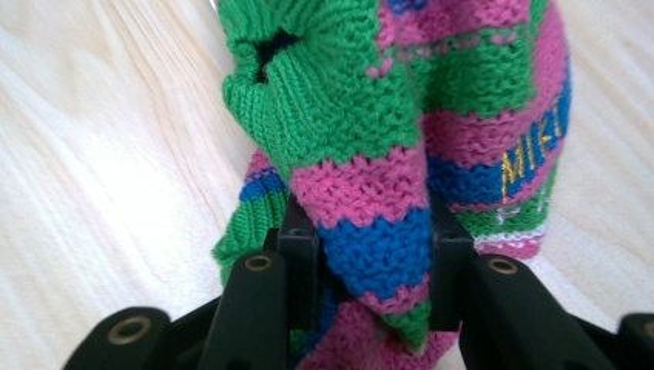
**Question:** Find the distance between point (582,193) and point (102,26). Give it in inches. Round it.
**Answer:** 8 inches

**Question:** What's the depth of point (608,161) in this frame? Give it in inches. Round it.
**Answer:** 5 inches

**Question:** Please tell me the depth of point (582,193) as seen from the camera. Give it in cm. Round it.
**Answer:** 12 centimeters

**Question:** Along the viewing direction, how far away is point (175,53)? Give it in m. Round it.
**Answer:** 0.13 meters

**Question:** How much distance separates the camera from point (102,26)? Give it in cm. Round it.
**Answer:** 13 centimeters

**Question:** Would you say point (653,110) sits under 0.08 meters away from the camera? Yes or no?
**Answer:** No

